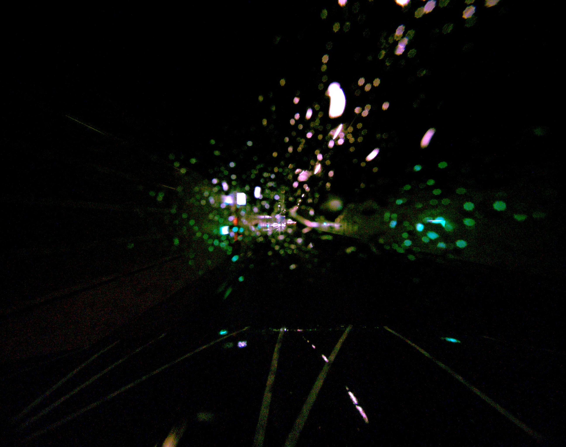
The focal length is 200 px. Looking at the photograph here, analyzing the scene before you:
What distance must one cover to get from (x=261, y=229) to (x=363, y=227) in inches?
433

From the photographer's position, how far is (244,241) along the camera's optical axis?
12164mm

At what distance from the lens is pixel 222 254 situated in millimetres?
7995

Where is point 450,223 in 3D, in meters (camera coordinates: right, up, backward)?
(6.26, 0.08, -7.49)

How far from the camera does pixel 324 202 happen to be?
1329 inches

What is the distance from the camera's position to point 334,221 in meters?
26.1

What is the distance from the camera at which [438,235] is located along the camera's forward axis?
8.08m

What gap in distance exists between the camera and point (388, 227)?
12150mm

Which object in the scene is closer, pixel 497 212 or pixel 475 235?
pixel 497 212

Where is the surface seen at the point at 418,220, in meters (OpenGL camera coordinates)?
(6.32, 0.23, -9.38)

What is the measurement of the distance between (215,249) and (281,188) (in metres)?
13.1

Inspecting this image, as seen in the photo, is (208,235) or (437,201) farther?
(437,201)

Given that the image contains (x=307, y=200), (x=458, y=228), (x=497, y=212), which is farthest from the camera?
(x=307, y=200)

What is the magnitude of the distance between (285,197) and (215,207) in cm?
1986

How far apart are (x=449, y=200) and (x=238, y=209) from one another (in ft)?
31.0

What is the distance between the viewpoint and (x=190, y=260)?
521 centimetres

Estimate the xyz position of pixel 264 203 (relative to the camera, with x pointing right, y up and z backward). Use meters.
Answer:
(-2.61, 2.98, -26.14)

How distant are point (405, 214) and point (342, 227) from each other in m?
12.1

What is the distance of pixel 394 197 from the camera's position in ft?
37.4

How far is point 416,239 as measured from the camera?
31.2 feet

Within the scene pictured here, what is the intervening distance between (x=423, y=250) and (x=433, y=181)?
3.17 m

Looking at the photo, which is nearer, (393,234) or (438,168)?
(438,168)

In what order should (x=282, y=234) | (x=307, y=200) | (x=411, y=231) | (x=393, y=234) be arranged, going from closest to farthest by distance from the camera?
(x=411, y=231) < (x=393, y=234) < (x=282, y=234) < (x=307, y=200)
